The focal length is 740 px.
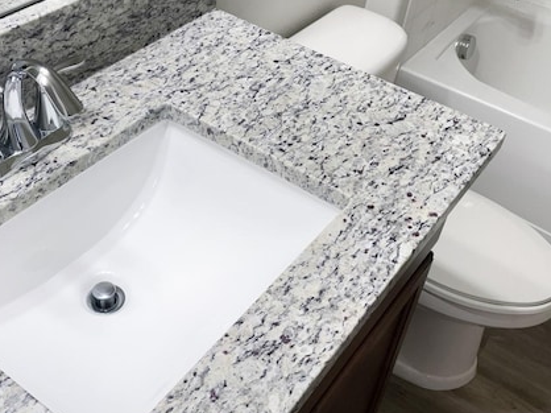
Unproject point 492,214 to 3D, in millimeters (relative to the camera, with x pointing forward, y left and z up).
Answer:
(1742, -499, -17)

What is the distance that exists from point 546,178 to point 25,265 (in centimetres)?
153

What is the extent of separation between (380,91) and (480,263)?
64cm

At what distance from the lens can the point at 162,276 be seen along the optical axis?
1.00 meters

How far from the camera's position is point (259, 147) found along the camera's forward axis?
3.30 ft

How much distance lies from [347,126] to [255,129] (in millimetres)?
136

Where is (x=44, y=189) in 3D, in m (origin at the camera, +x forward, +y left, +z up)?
(0.93, 0.29, 0.02)

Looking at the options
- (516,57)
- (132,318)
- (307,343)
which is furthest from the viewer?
(516,57)

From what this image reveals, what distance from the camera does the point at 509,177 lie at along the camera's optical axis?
210 cm

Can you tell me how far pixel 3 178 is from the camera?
913 millimetres

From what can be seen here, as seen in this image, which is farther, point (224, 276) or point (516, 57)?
point (516, 57)

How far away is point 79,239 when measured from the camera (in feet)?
3.31

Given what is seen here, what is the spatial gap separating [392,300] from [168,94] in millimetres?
446

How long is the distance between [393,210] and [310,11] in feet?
3.10

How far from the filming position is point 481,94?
6.72ft

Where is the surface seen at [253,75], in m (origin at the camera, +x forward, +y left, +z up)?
(1.14, 0.03, 0.20)

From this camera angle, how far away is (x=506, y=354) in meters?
1.93

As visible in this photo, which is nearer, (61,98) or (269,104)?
(61,98)

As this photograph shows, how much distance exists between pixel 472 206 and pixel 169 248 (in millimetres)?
938

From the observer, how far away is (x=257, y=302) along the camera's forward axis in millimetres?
819

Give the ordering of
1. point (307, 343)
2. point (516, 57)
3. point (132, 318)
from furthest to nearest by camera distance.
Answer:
point (516, 57)
point (132, 318)
point (307, 343)

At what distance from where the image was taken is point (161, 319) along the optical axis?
37.4 inches
